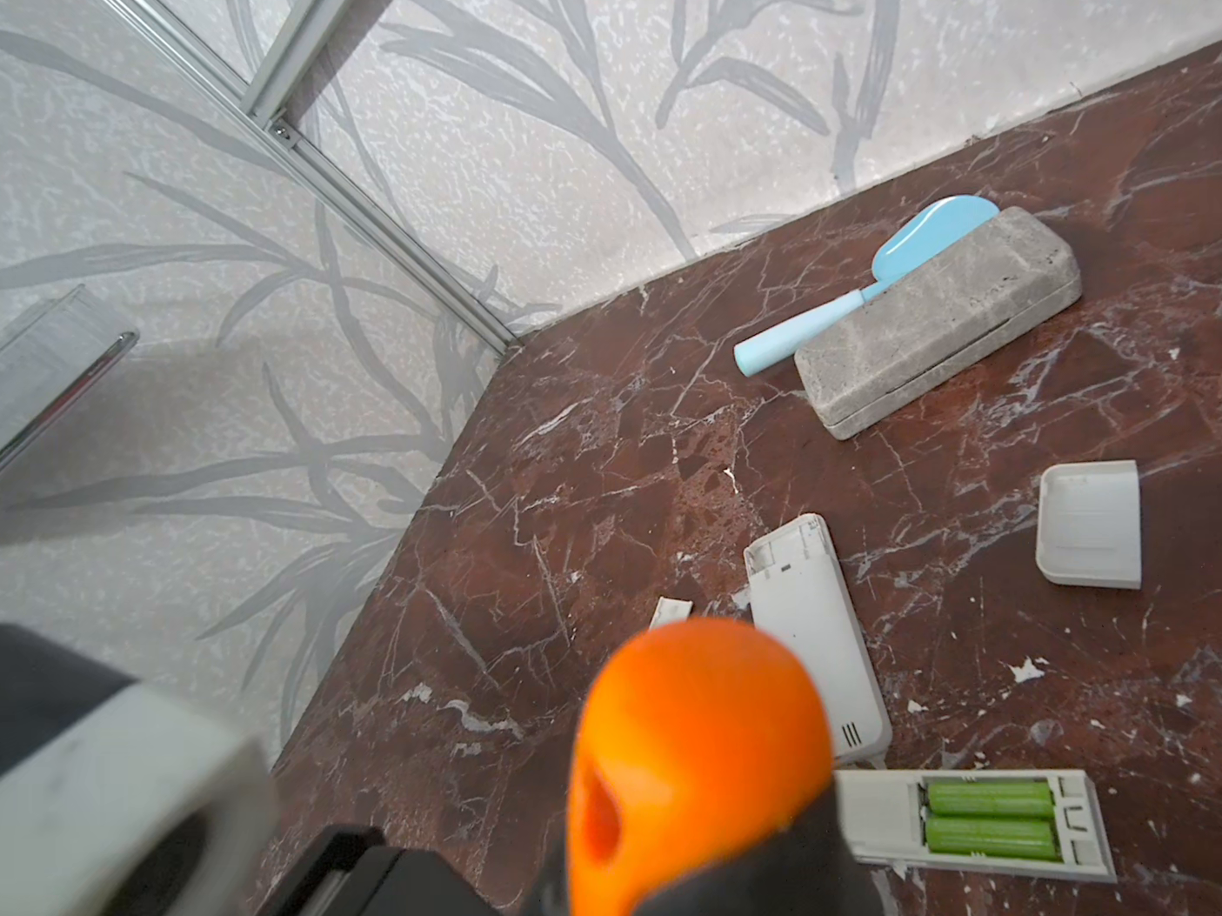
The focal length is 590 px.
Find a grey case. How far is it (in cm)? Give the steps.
Pixel: (999, 281)
Opposite edges: (908, 275), (966, 367)
Span in pixels = √((966 - 908)² + (367 - 275)²) = 109 px
Physical span ≈ 6.8 cm
Distance = focal length · physical span / span in pixels = 590 · 6.8 / 109 = 36.8 cm
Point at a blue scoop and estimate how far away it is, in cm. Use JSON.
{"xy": [952, 216], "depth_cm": 41.3}
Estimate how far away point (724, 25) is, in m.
0.509
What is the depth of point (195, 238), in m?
0.685
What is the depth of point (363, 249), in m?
0.824
